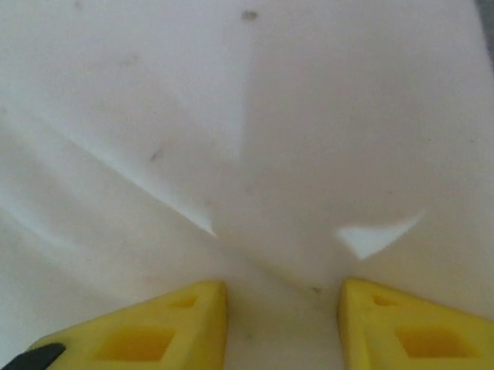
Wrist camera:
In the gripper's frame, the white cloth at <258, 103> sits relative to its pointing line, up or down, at 4.0 centimetres up.
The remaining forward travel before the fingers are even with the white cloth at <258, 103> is 1.9 centimetres.
